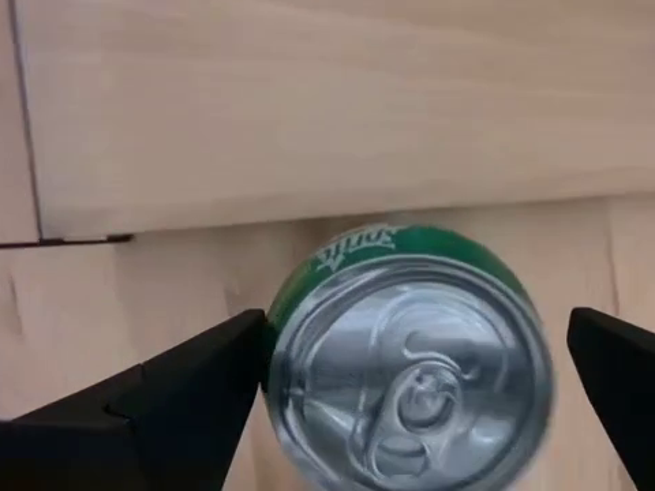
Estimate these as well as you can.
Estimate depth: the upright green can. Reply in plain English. Somewhere near 0.093 m.
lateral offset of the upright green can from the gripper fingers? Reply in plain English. 0.005 m to the left or so.
